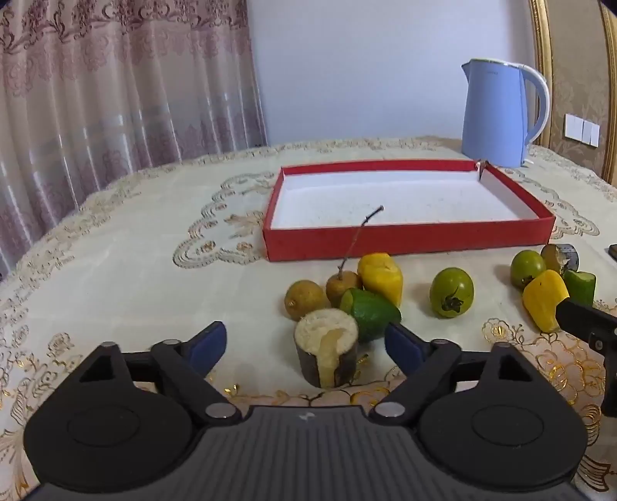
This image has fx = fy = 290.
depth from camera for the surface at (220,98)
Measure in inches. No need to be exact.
About 44 in
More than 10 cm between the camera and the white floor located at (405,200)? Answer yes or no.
Yes
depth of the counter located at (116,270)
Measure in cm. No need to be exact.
About 28 cm
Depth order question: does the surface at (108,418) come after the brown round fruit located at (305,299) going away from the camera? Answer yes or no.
No
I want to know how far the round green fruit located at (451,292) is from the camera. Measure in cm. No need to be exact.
About 18 cm
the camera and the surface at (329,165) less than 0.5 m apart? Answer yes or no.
Yes
